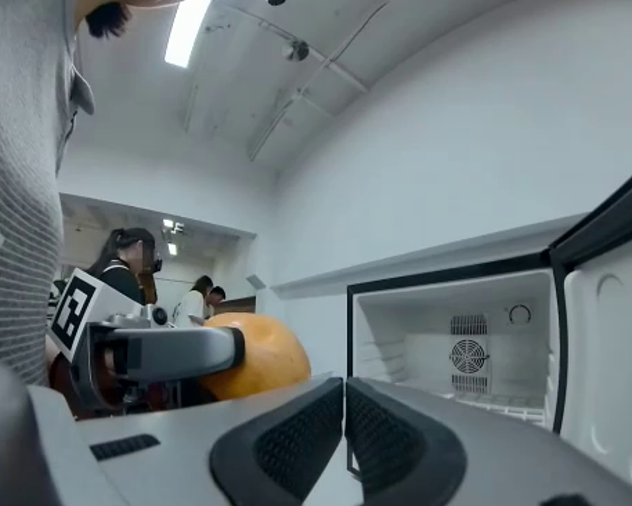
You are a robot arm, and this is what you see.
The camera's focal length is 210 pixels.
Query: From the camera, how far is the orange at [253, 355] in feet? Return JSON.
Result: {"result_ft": 0.4}
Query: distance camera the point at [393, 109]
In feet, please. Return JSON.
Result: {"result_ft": 4.5}
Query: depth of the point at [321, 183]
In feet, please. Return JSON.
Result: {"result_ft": 6.6}
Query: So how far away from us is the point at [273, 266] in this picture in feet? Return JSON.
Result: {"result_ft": 8.8}
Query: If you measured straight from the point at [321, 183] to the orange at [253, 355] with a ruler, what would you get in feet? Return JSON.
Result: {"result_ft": 6.7}
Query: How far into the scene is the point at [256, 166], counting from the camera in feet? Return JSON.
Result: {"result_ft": 9.9}
